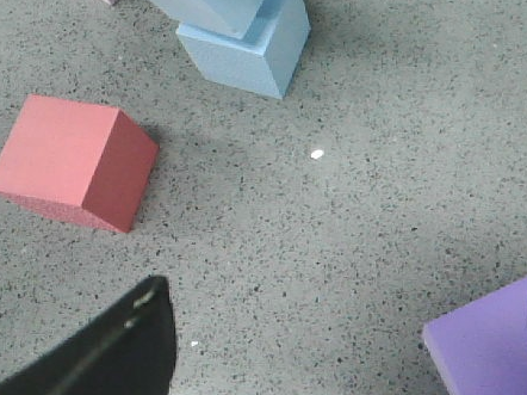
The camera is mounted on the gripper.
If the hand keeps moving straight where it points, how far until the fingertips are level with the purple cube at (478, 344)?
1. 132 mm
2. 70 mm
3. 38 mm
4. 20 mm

1

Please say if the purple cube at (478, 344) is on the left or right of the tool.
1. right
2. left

1

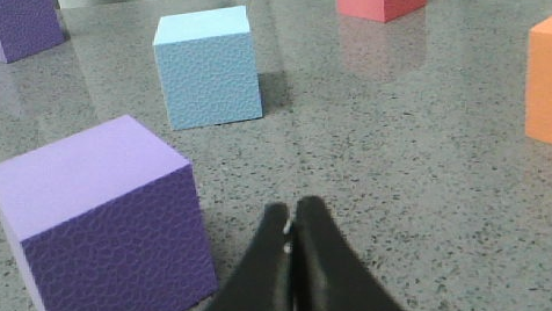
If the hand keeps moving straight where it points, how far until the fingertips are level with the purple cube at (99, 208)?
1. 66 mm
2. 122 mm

1

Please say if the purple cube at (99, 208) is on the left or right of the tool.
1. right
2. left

2

